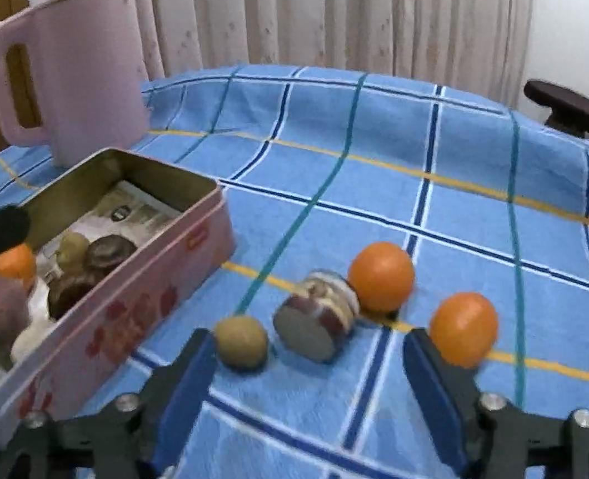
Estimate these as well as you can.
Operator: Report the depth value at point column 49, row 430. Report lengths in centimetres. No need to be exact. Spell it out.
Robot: six centimetres
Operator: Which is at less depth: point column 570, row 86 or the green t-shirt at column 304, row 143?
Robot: green t-shirt not visible
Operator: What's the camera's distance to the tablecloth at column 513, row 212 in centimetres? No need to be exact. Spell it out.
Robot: twenty-four centimetres
